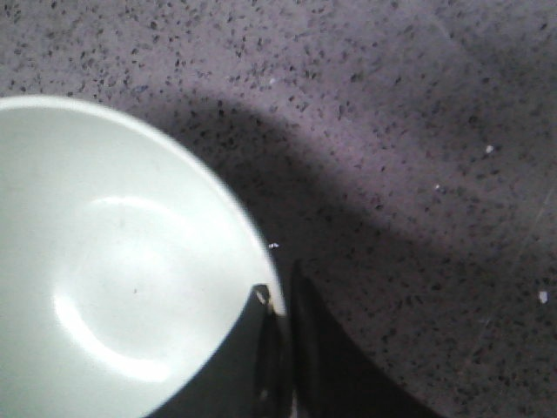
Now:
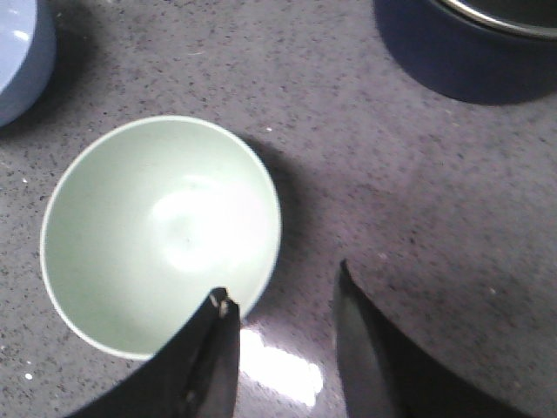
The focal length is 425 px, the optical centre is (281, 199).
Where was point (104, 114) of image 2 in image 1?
out of view
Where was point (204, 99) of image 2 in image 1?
[152, 25]
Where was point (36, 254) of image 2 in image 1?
out of view
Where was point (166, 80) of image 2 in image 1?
out of view
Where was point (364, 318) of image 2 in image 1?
on the gripper
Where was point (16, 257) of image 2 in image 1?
out of view
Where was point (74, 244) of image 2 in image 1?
out of view
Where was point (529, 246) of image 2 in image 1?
out of view
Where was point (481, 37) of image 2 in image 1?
out of view
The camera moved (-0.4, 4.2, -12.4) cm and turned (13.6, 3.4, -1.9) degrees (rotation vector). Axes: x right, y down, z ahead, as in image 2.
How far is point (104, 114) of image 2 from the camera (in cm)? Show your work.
Same point in image 1: out of view, so can't triangulate
Depth by eye ~ 30.7 cm
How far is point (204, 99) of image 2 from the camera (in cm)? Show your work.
Same point in image 1: (152, 25)
Lens distortion: small
Without the rotation = (152, 25) rotated by (-13.6, -3.4, 1.9) degrees = (137, 128)
Parallax in x = 137 - 204 = -67 px
Pixels from centre = 137 - 281 = -144 px
Depth = (focal length * move right - pixels from centre * move ahead) / parallax = (425 * (-0.4) - (-144) * (-12.4)) / (-67) = (-170 - 1785.6) / (-67) = -1955.6 / (-67) = 29.2 cm
